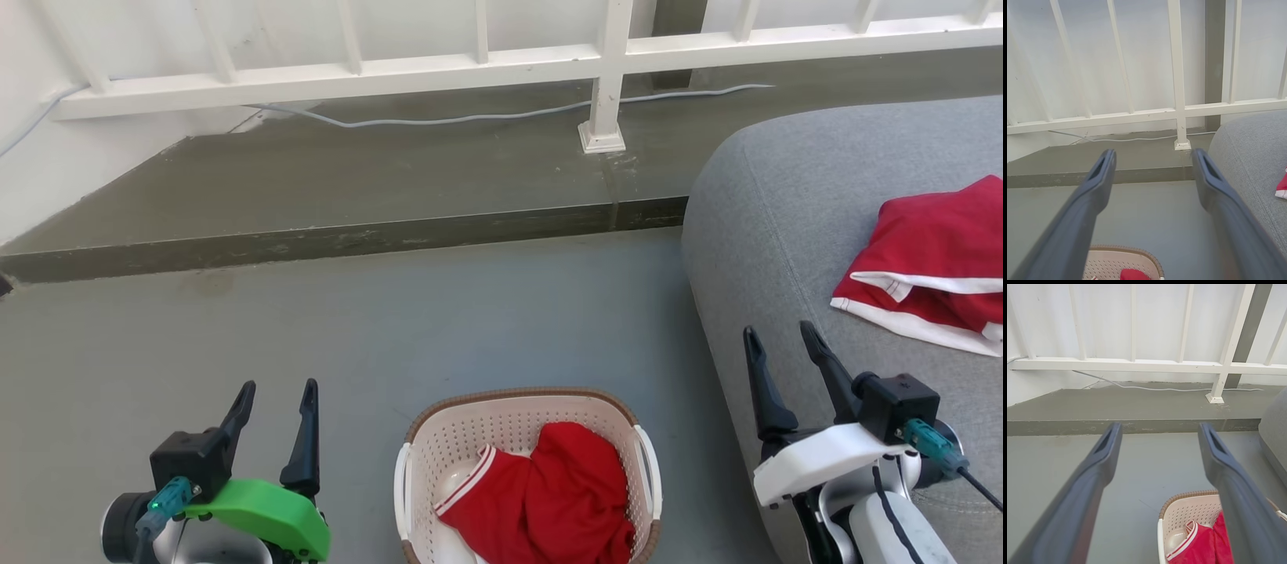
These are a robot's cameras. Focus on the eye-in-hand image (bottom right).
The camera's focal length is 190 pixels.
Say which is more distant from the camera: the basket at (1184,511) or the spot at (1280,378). The spot at (1280,378).
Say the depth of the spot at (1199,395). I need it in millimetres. About 933 millimetres.
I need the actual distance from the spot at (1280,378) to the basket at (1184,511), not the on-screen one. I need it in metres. About 1.019 metres.
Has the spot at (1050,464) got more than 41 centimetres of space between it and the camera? Yep.
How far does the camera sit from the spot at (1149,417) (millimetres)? About 785 millimetres.
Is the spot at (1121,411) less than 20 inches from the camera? Nope.
